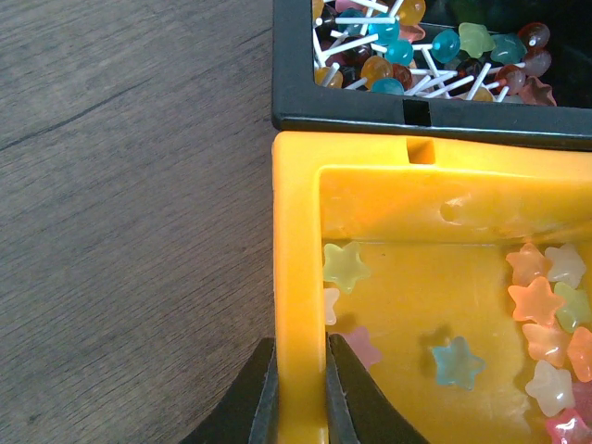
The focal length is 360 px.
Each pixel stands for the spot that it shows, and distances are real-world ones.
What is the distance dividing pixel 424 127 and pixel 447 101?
0.01 m

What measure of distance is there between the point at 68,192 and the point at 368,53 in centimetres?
14.4

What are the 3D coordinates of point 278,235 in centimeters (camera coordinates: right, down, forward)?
(-0.4, 0.3, 7.7)

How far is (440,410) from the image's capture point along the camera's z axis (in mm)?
141

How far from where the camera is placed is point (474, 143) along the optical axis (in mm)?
89

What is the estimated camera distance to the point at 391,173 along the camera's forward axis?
86 millimetres

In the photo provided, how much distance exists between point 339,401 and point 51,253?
131mm

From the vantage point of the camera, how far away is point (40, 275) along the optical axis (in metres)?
0.14

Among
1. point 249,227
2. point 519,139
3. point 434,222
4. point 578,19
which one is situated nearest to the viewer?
point 519,139

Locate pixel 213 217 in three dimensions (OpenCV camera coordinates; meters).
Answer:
(-0.035, -0.002, 0.154)

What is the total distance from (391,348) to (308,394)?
0.263 feet

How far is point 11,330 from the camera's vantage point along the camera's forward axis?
0.13 m

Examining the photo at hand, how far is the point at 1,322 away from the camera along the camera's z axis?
13.2 centimetres

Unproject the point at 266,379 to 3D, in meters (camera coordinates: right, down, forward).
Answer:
(-0.006, 0.029, 0.068)

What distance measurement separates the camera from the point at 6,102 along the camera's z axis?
153 millimetres

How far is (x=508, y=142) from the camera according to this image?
9.3 centimetres

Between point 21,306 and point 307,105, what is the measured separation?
130mm

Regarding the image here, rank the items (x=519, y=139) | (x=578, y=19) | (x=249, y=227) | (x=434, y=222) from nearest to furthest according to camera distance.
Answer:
(x=519, y=139) < (x=434, y=222) < (x=249, y=227) < (x=578, y=19)

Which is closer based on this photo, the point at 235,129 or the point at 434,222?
the point at 434,222

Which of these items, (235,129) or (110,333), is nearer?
(110,333)

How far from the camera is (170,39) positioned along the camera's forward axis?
172 mm

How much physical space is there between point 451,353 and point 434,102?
104 millimetres

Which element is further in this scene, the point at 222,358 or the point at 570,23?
the point at 570,23
